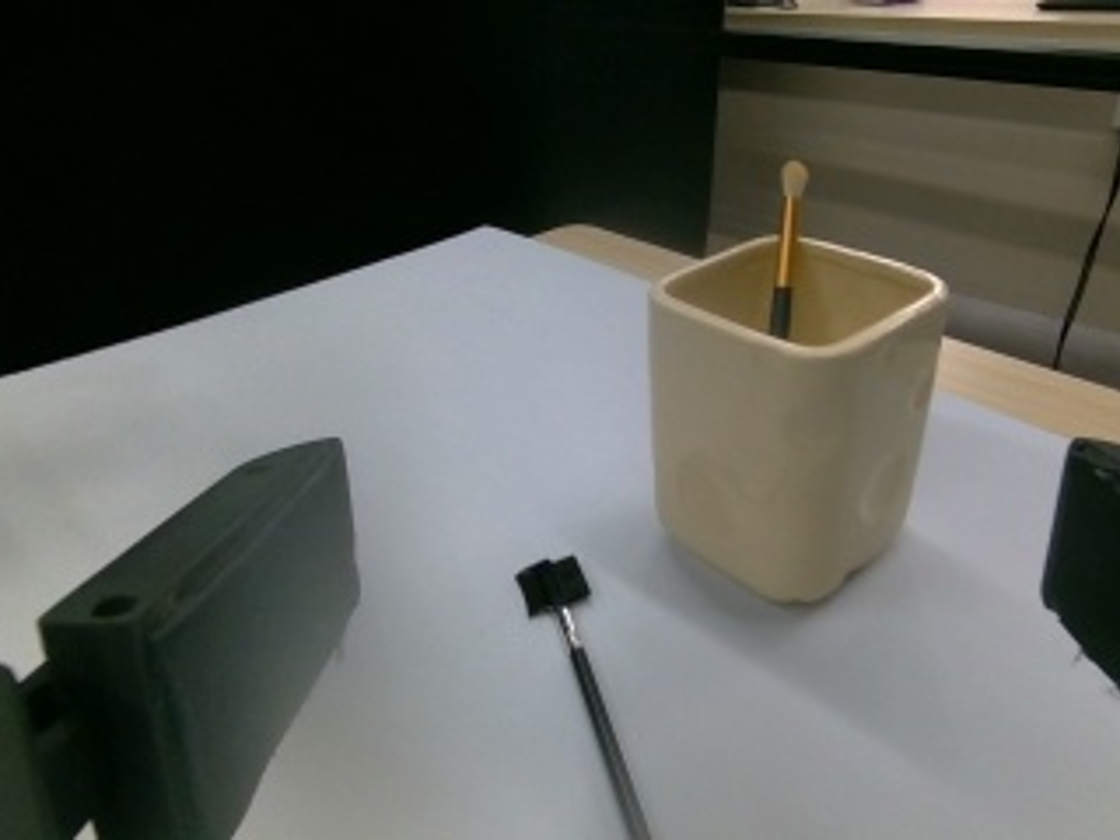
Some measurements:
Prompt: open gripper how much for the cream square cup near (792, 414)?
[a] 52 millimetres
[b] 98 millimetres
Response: [b] 98 millimetres

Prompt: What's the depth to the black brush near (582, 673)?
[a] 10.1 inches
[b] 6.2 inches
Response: [a] 10.1 inches

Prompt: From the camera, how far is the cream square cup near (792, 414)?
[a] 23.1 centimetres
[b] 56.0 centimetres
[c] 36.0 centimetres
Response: [a] 23.1 centimetres

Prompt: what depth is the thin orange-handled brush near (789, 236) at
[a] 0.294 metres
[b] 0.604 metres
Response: [a] 0.294 metres

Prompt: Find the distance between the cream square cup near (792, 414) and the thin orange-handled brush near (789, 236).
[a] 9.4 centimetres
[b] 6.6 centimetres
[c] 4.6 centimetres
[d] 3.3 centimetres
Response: [a] 9.4 centimetres

